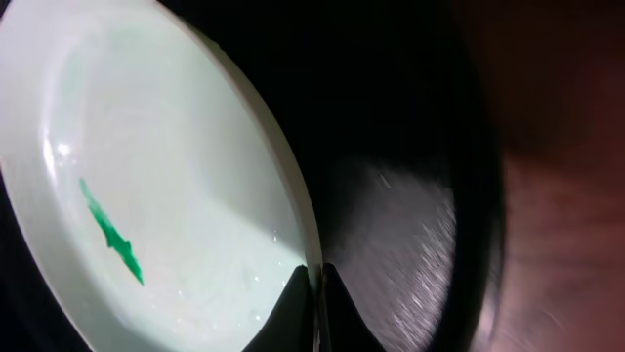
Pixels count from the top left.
Pixel column 547, row 297 closer than pixel column 398, row 317? Write 1 for yes and 0 for no.
1

Is pixel column 543, row 186 or is pixel column 430, row 282 the farther one from the camera?
Pixel column 430, row 282

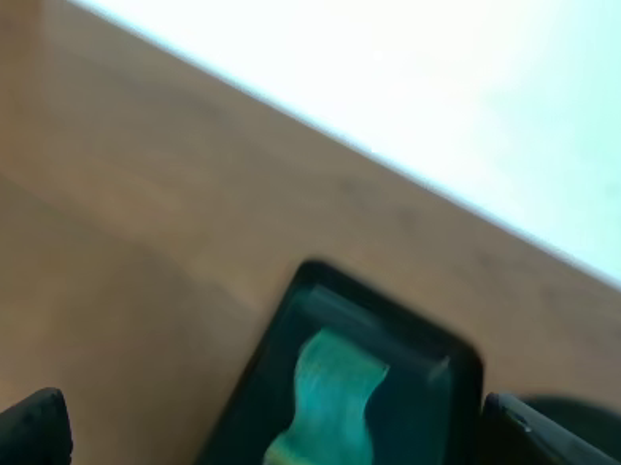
Pixel column 367, row 424 closer than pixel column 270, row 294? Write 1 for yes and 0 for no.
1

Is pixel column 412, row 410 or is pixel column 170, row 205 the farther one from the camera?
Pixel column 170, row 205

